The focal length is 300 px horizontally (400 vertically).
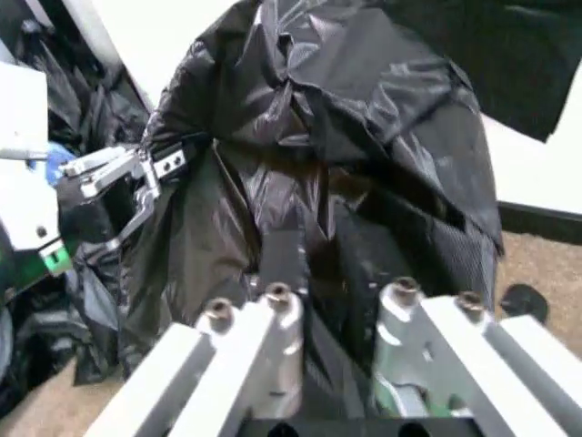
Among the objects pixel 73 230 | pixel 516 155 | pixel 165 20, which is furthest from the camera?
pixel 165 20

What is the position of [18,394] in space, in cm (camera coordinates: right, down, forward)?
(-58.7, 28.3, 64.3)

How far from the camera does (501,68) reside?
0.354 meters

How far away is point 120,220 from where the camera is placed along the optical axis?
0.220m

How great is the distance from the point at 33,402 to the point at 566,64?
1.017 metres

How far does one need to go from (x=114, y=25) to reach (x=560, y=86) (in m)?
0.882

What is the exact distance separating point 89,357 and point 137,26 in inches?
22.41

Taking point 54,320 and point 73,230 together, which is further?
point 54,320

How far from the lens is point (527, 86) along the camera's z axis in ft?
1.135

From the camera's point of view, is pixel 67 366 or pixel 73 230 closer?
pixel 73 230

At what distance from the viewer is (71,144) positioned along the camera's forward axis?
30.78 inches

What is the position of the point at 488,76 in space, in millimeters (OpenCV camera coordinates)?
(253, -136, 366)

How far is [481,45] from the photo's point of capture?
0.354 metres

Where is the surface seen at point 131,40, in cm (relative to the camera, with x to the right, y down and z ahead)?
(-39.1, -34.0, 73.6)

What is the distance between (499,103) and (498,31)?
0.068 meters

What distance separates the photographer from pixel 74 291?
0.606m

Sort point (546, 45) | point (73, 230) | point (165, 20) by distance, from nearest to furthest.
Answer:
point (73, 230)
point (546, 45)
point (165, 20)

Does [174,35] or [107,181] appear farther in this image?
[174,35]

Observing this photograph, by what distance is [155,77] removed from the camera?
0.770 meters

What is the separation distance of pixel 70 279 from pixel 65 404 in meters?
0.204

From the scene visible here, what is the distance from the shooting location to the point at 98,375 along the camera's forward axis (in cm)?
60.9

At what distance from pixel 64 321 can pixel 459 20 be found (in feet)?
2.736

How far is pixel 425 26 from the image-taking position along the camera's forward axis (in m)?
0.376
